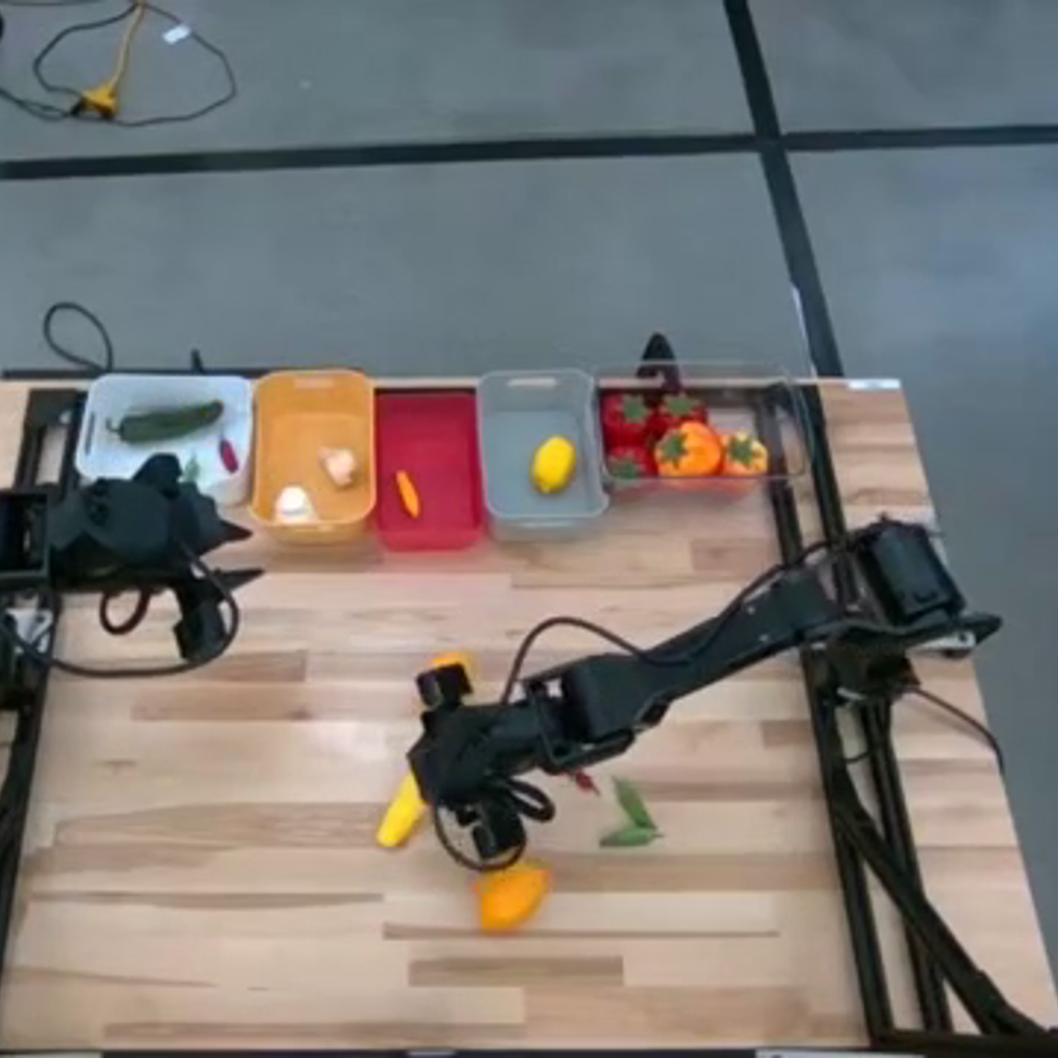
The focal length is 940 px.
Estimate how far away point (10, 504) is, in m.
0.722
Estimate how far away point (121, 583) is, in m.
0.778
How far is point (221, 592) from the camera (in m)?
0.817
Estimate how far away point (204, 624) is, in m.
0.789
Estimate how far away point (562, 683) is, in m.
0.779
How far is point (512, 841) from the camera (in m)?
0.861
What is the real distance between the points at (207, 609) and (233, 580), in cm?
6.1
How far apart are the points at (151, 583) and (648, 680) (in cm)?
41.9
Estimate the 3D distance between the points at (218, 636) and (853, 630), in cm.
49.3
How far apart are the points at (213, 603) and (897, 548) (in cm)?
53.9
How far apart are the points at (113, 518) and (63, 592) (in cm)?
10.0
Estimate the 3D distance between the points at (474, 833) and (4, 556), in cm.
47.3
